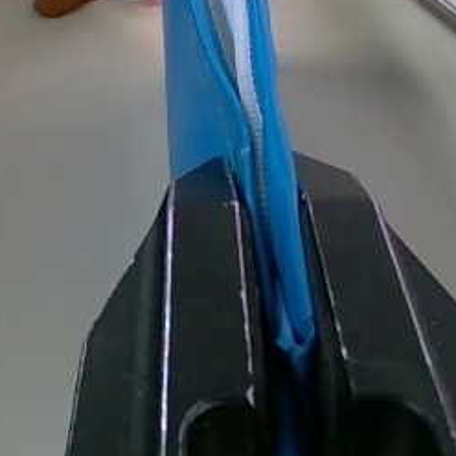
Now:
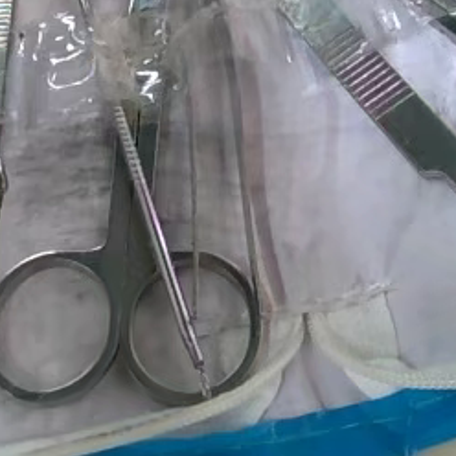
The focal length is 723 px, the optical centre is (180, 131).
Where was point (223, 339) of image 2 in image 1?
out of view
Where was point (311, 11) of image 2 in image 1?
hidden
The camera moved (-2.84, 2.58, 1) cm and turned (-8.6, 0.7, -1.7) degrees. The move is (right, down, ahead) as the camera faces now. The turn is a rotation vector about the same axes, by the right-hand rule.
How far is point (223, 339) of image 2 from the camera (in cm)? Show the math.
In image 1: out of view, so can't triangulate
Depth by eye ~ 11.3 cm
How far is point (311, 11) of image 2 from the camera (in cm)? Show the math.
In image 1: hidden, so can't triangulate
Depth by eye ~ 15.7 cm
